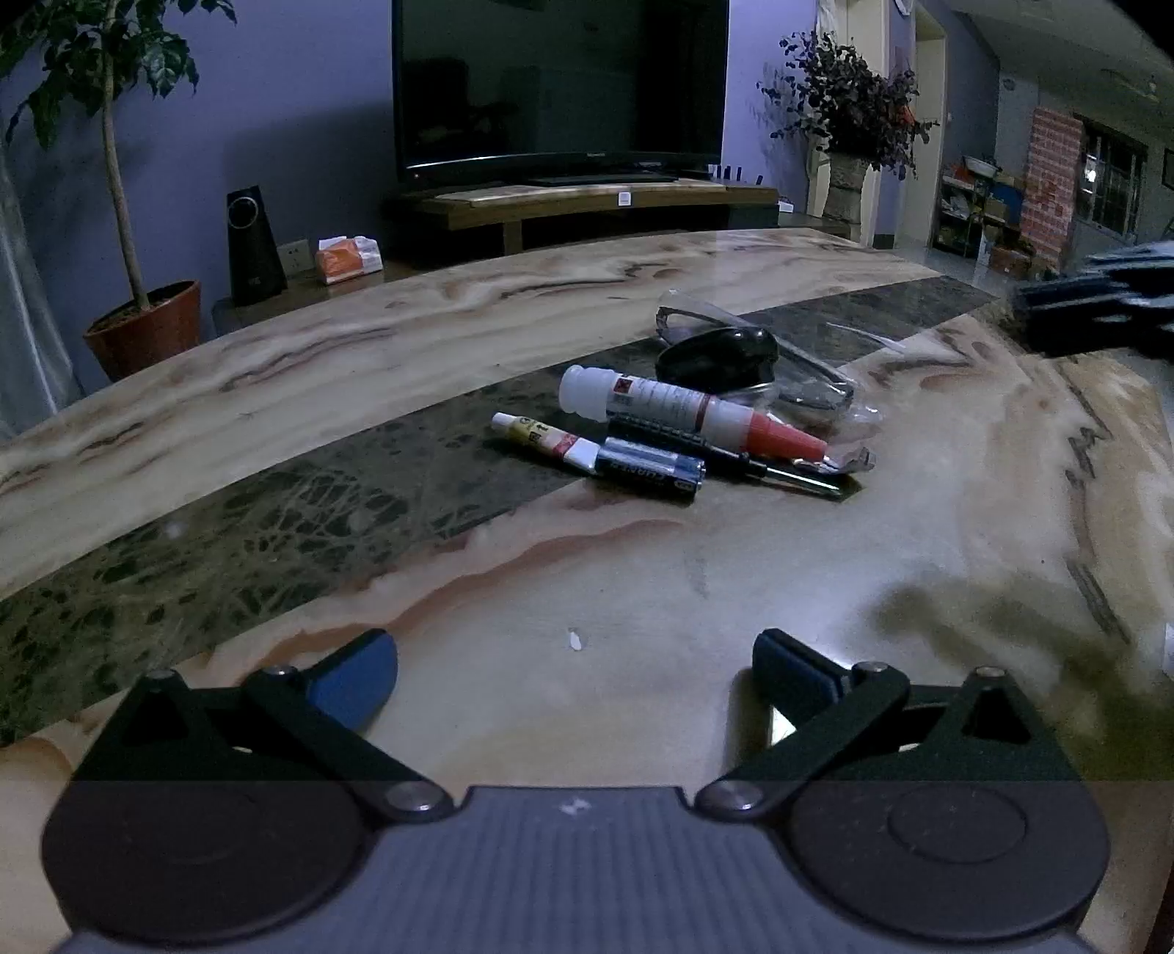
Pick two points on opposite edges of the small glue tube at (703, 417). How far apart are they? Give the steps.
True size ~ 12.6 cm
Endpoints: (561, 385), (826, 445)
Size in pixels = sqrt((826 - 561)**2 + (445 - 385)**2) = 272 px
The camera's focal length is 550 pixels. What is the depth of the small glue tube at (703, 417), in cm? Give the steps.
Distance from the camera = focal length * true size / size in pixels = 550 * 12.6 / 272 = 25.5 cm
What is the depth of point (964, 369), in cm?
35.2
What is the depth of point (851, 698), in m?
0.082
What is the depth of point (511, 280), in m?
0.474
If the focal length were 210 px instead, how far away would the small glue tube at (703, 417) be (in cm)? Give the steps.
Distance from the camera = focal length * true size / size in pixels = 210 * 12.6 / 272 = 9.7 cm
